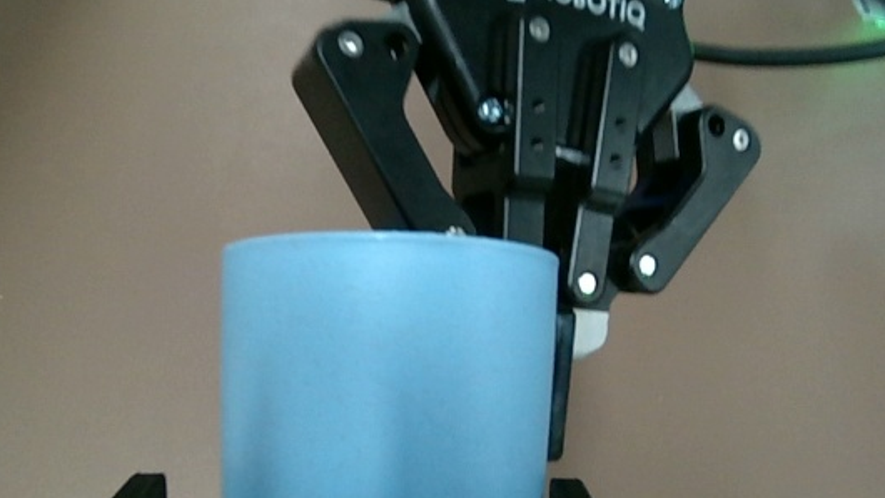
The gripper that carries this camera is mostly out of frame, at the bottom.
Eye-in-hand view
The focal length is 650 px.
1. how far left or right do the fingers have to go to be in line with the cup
Right 0.8 cm
